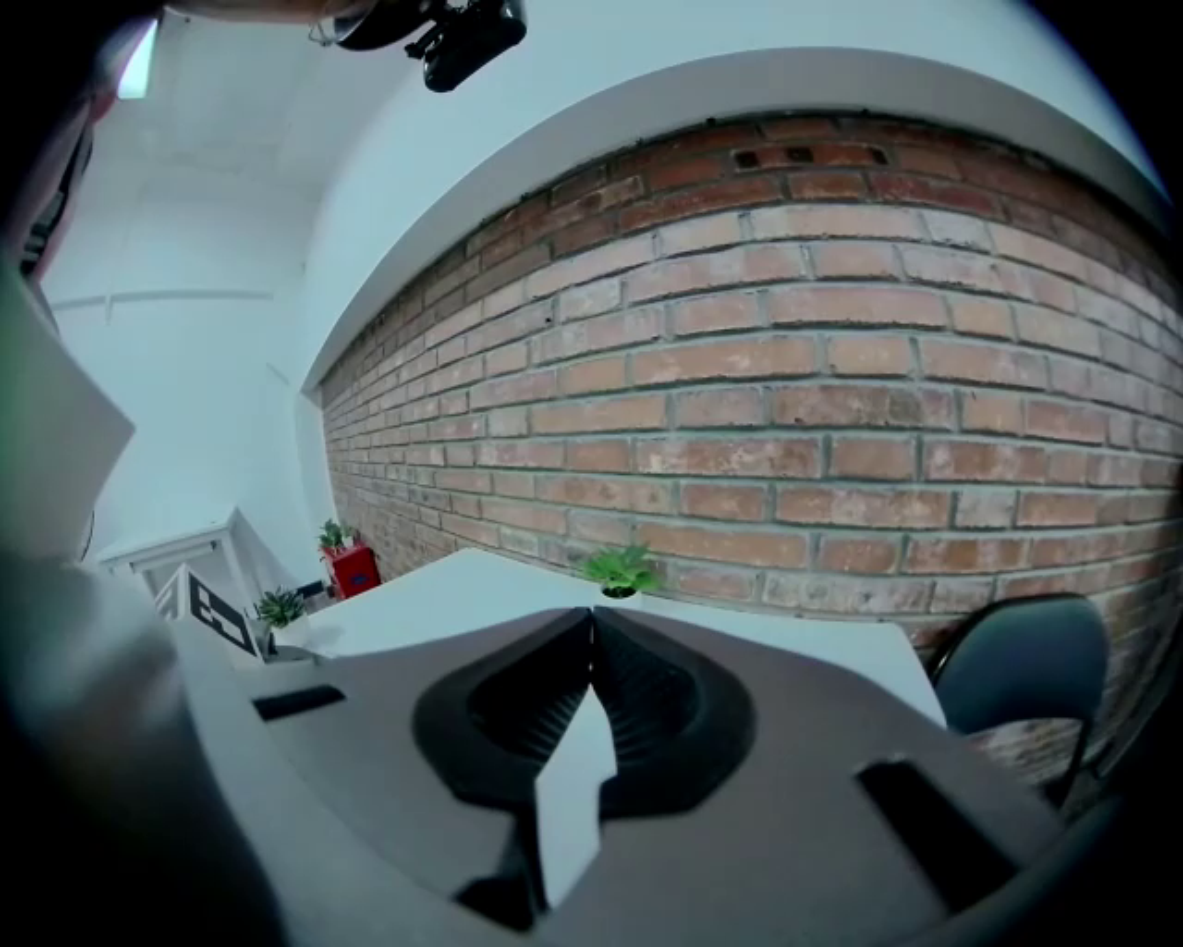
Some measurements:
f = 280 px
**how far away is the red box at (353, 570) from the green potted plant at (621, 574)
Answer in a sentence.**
The estimated distance from the red box at (353, 570) to the green potted plant at (621, 574) is 1352 millimetres.

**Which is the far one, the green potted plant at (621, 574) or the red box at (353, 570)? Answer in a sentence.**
Between the green potted plant at (621, 574) and the red box at (353, 570), the greater distance from the camera belongs to the red box.

